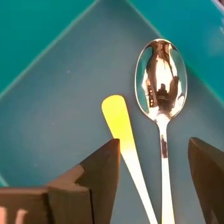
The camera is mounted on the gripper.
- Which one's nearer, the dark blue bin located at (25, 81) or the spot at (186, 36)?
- The spot at (186, 36) is nearer the lens.
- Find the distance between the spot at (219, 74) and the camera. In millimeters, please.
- Roughly 124 mm.
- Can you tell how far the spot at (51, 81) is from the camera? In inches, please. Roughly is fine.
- Looks like 6 in.
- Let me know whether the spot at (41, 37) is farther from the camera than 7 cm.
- Yes.
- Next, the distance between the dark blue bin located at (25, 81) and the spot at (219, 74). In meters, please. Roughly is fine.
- Around 0.14 m.
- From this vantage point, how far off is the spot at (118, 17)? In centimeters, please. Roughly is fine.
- 15 cm.
